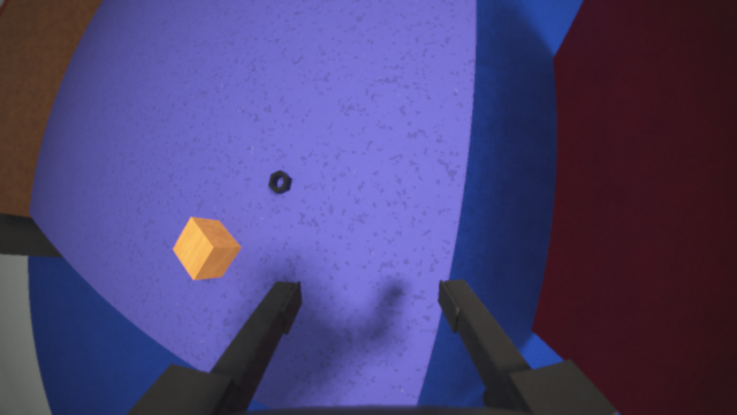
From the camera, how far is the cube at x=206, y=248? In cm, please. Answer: 23.4 centimeters
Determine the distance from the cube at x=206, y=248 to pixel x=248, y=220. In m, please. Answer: 0.054 meters
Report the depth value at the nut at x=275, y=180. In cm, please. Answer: 26.9 centimeters
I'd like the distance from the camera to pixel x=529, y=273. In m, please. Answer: 0.774 meters
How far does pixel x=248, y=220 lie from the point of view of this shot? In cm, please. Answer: 27.6 centimeters
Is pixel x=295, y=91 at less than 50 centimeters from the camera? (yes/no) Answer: Yes
